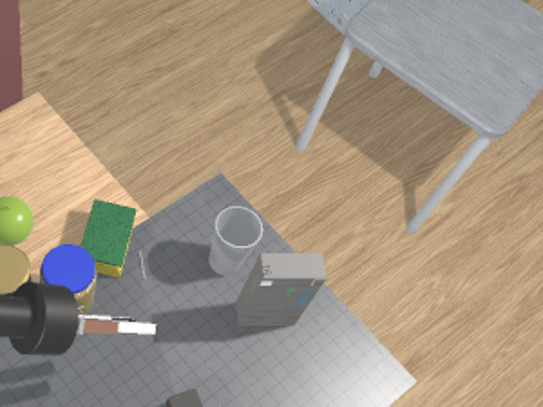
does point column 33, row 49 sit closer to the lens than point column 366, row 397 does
nope
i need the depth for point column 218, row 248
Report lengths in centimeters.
116.7 cm
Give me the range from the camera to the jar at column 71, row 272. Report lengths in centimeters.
106.7 cm
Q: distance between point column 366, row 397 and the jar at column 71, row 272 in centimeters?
46.2 cm
